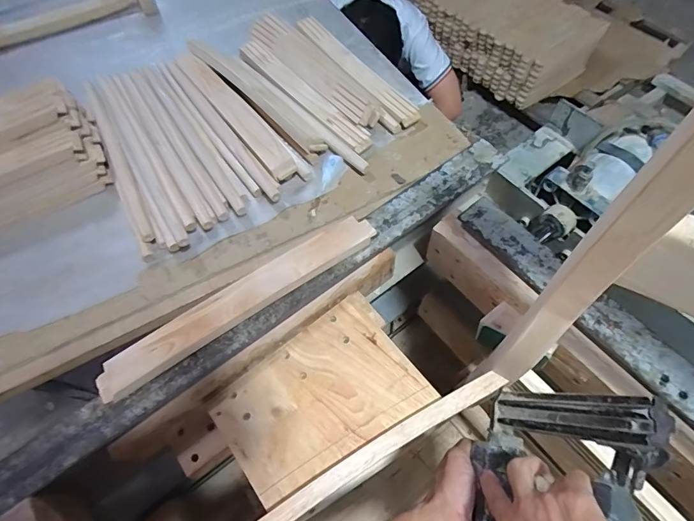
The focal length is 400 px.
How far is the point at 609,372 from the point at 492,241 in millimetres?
206

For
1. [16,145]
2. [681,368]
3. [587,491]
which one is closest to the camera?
[587,491]

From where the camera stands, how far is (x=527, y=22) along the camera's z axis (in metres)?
1.562

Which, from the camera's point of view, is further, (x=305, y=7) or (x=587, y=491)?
(x=305, y=7)

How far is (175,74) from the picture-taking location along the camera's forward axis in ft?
2.653

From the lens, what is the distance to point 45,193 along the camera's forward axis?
2.142ft

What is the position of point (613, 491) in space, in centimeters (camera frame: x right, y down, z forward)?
(22.1, 19.2, 33.1)

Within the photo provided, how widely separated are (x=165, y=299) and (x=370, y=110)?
0.463 metres

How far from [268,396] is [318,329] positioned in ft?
0.348

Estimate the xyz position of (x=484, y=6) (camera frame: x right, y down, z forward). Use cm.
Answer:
(57.1, -105.4, 165.8)

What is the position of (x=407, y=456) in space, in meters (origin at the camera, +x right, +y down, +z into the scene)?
(0.123, 0.398, 0.809)

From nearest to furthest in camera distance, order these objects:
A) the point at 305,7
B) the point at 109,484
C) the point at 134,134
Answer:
the point at 109,484
the point at 134,134
the point at 305,7

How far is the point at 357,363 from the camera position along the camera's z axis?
52.3cm

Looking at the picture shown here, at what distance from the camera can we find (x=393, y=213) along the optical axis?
59.1cm

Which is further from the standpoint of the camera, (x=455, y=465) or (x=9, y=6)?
(x=9, y=6)

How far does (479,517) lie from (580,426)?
0.158 meters

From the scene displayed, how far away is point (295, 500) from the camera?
17.08 inches

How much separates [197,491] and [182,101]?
0.771 metres

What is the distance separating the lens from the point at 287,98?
2.469ft

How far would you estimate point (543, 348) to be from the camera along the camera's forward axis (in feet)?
1.338

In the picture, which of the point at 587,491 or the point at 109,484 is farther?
the point at 109,484

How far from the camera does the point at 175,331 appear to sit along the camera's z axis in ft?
1.620

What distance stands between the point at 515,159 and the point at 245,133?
512 mm
